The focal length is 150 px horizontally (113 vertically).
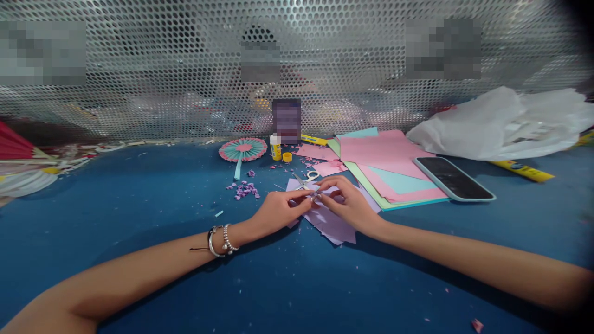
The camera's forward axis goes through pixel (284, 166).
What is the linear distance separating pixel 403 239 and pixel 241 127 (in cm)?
57.7

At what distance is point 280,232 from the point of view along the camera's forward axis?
250 millimetres

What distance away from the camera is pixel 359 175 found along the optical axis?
34.7 centimetres

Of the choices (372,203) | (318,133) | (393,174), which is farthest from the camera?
(318,133)

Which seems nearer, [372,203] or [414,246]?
[414,246]

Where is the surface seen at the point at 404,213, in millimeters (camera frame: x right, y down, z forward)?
(220, 114, 266)

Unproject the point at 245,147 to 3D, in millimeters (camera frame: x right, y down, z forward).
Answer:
(-120, -77, 438)

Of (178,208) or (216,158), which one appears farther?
(216,158)

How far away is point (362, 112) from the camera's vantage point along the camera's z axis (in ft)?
2.010

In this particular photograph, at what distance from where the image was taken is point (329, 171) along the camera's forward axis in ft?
1.192

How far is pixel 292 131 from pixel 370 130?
26.5 cm

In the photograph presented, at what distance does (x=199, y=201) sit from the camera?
1.013 ft

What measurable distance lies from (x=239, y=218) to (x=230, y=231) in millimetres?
68

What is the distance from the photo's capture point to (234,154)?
41.5 centimetres

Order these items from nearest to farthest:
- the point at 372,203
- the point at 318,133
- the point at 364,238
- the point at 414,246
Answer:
1. the point at 414,246
2. the point at 364,238
3. the point at 372,203
4. the point at 318,133

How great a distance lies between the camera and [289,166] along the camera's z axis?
387 millimetres

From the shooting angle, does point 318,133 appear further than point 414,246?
Yes

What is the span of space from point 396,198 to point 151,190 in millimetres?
537

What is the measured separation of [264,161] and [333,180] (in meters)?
0.216

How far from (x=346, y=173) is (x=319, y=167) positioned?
68 millimetres

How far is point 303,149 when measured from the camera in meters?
0.445

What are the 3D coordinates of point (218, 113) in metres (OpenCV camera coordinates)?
(-0.278, -0.299, 0.613)

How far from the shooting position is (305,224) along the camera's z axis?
26.0 centimetres
